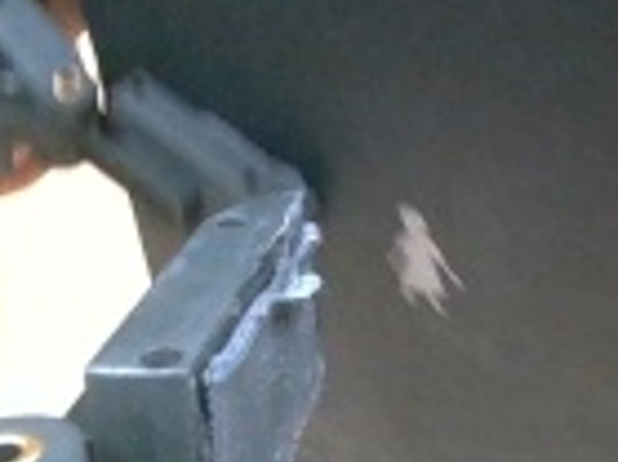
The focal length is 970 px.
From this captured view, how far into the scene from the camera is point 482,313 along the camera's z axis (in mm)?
179

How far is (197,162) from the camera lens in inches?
6.68

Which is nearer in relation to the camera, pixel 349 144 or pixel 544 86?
pixel 544 86

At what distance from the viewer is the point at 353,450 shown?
0.234m

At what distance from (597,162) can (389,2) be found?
40 millimetres

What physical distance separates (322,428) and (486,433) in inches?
1.76

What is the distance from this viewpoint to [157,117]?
0.173 m

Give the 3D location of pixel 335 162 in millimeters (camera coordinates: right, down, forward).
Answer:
(5, -12, 172)

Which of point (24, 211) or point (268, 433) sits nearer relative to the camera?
point (268, 433)

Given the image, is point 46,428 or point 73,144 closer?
point 46,428

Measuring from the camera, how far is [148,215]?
7.71 inches

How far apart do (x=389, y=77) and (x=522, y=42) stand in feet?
0.082

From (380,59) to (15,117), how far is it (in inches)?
2.51

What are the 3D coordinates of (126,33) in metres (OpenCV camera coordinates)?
(-0.031, -0.035, 0.179)

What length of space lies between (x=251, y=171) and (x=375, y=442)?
0.085 meters

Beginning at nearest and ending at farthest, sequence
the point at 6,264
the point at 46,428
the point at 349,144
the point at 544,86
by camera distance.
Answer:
the point at 46,428 < the point at 544,86 < the point at 349,144 < the point at 6,264

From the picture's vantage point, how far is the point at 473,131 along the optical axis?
0.502 feet

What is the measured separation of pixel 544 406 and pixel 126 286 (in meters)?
0.171

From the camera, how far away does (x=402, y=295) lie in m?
0.187

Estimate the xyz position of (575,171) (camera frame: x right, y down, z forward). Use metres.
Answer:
(0.042, -0.009, 0.148)

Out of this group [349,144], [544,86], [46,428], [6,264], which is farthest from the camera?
[6,264]

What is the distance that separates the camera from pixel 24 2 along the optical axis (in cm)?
18.1

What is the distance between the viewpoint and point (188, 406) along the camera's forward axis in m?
0.071
